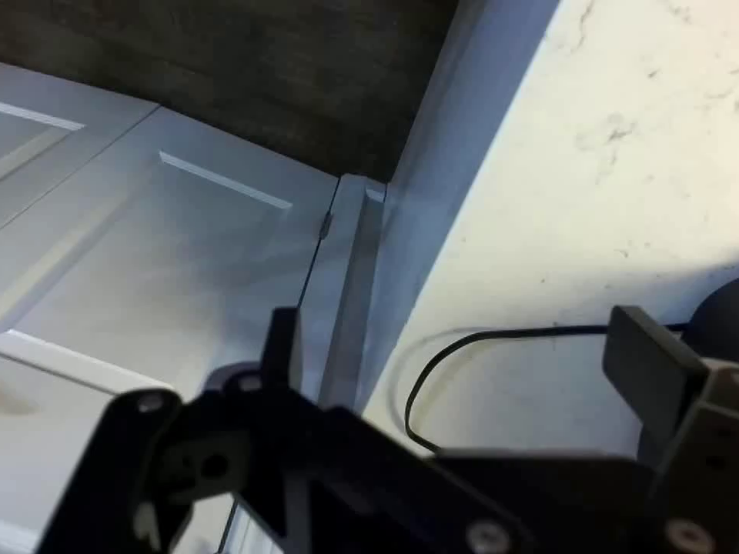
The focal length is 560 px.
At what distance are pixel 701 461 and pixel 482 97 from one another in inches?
16.99

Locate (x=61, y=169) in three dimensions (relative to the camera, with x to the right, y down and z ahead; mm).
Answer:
(-571, -199, 1029)

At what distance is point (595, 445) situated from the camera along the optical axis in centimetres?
55.2

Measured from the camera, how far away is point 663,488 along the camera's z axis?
7.8 cm

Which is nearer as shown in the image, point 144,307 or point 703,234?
point 703,234

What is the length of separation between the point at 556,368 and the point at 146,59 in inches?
47.68

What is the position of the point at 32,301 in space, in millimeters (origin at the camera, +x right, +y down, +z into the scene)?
(-460, 33, 757)

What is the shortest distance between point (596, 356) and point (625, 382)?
37.0 cm

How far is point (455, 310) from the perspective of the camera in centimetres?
48.3

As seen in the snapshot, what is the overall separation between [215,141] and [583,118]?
3.573 feet

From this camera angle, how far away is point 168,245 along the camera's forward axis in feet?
3.120

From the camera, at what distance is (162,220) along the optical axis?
100.2cm

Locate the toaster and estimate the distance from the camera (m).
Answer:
(722, 324), 0.415 m

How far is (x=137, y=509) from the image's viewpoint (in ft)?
0.267

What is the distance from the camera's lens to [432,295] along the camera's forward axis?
477 mm

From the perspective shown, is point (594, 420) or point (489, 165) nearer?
point (489, 165)

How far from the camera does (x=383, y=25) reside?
3.997ft
